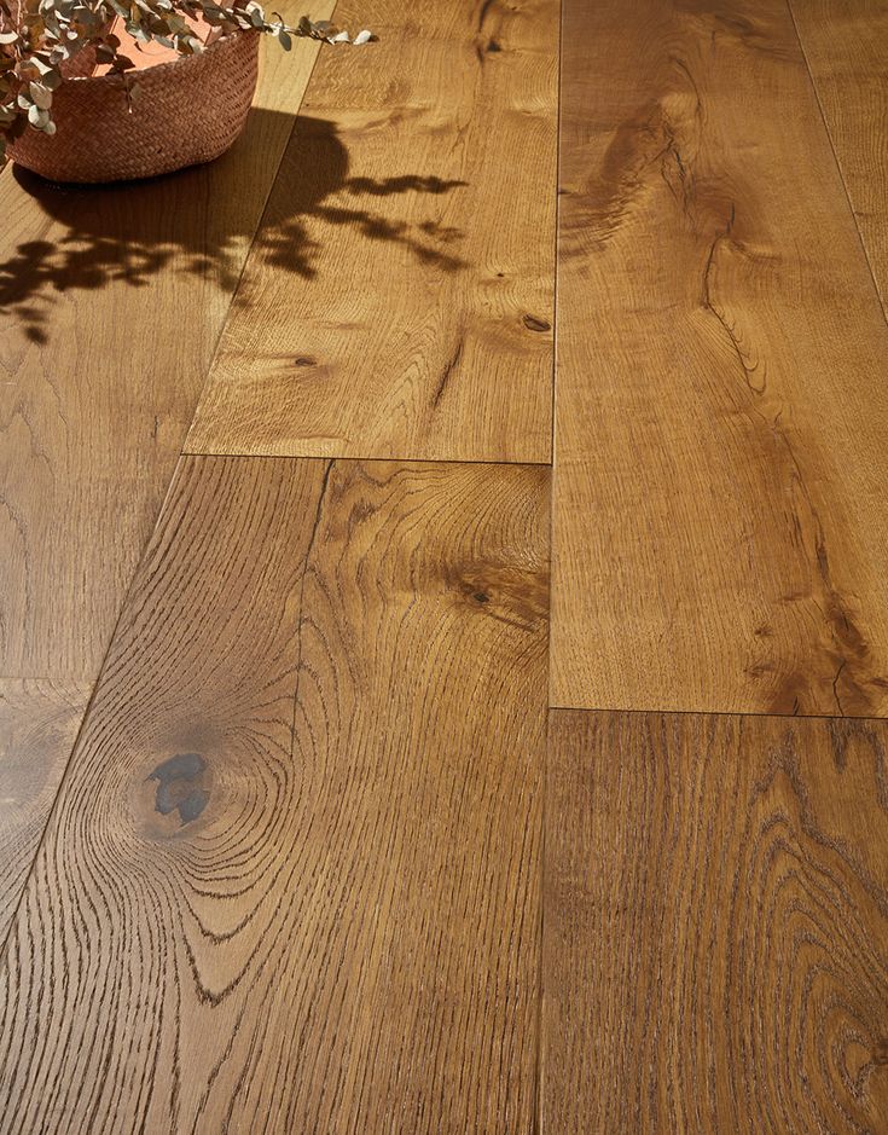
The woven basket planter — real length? My estimate is 0.22 m.
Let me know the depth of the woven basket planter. Looks like 1.73 m.
